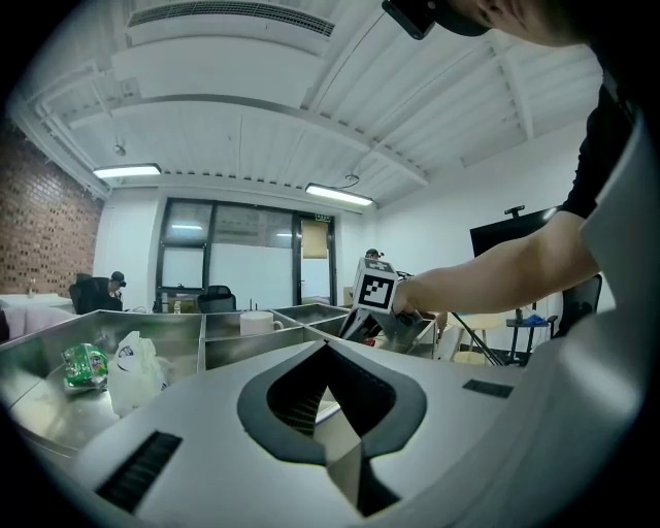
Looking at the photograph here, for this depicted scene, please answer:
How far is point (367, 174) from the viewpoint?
8.303ft

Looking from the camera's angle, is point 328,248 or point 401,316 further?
point 328,248

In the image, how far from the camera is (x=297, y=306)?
1.973ft

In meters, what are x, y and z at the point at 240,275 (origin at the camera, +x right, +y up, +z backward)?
(-1.604, -0.237, -2.604)

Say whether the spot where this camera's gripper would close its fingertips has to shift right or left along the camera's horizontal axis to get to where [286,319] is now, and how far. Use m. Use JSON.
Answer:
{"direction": "left", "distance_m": 0.125}

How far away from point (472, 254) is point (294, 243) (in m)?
3.17

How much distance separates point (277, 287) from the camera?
2.92 metres

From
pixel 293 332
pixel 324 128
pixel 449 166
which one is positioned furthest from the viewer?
pixel 449 166

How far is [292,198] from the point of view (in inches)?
113.95

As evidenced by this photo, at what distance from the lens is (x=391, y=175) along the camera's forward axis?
2515 mm

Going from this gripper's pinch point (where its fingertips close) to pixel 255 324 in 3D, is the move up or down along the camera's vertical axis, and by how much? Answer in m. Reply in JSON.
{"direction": "down", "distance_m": 0.095}

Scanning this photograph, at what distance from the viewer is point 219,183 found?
218.1cm

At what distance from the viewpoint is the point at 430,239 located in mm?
2473

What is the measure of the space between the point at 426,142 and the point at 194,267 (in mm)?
4162

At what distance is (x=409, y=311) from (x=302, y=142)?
236.5 cm

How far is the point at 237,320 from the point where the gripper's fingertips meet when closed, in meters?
0.46

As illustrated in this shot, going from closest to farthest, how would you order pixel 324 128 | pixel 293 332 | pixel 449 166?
pixel 293 332 → pixel 324 128 → pixel 449 166

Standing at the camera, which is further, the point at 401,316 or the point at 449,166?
the point at 449,166

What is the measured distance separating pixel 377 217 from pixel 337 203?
1.04 metres

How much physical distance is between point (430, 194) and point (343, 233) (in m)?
1.94

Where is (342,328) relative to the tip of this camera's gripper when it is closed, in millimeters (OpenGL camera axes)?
(25, -103, -243)

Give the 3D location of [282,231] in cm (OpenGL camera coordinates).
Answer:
(-96.4, 64.6, -308.5)

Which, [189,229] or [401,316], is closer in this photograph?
[401,316]

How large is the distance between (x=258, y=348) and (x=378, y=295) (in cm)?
26.4

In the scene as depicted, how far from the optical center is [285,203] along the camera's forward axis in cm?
299.3

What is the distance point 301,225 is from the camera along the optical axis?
325.3cm

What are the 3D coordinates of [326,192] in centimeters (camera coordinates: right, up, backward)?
(-3.9, 105.1, -219.0)
